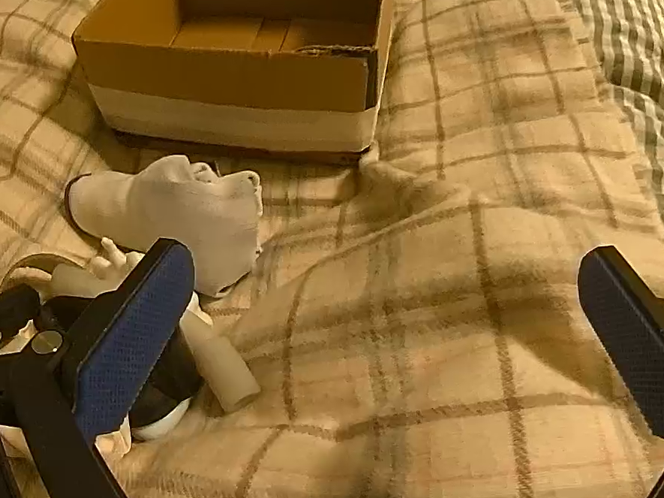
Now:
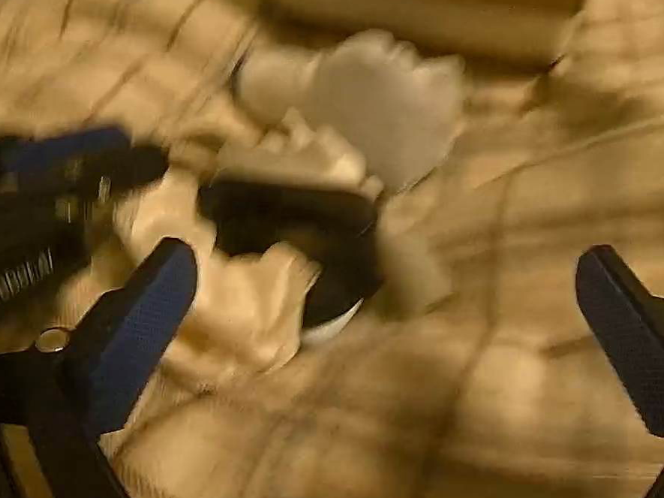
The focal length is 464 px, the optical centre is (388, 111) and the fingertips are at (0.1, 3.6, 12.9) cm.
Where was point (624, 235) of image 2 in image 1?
[402, 324]
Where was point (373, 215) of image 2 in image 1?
[176, 327]
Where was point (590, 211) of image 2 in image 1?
[370, 305]
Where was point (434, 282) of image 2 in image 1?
[239, 381]
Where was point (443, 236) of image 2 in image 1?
[245, 338]
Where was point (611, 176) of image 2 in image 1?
[388, 269]
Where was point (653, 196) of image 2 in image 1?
[425, 285]
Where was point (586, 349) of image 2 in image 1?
[368, 432]
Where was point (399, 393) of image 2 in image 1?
[207, 474]
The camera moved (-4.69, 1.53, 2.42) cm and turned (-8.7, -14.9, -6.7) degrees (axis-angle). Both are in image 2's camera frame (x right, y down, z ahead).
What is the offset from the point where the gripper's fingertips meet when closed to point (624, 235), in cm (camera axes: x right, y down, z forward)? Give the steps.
In image 1: (402, 324)
Lens distortion: too large to triangulate
Estimated depth ~ 15.4 cm
Right of the camera ~ 8.9 cm
Down from the camera ~ 4.7 cm
Offset = (right, down, depth) - fingertips = (8.9, 4.7, 15.4) - (0.1, 3.6, 12.9) = (8.8, 1.1, 2.5) cm
Between the fingers? no
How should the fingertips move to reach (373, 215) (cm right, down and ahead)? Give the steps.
In image 1: (176, 327)
Lens distortion: too large to triangulate
Estimated depth ~ 16.8 cm
Right of the camera = (x - centre x) * depth / focal length = (373 - 388) * 16.8 / 464 = -0.5 cm
Down from the camera = (y - centre y) * depth / focal length = (215 - 111) * 16.8 / 464 = 3.8 cm
Offset = (right, down, depth) - fingertips = (-0.5, 3.8, 16.8) - (0.1, 3.6, 12.9) = (-0.6, 0.2, 3.9) cm
Between the fingers? no
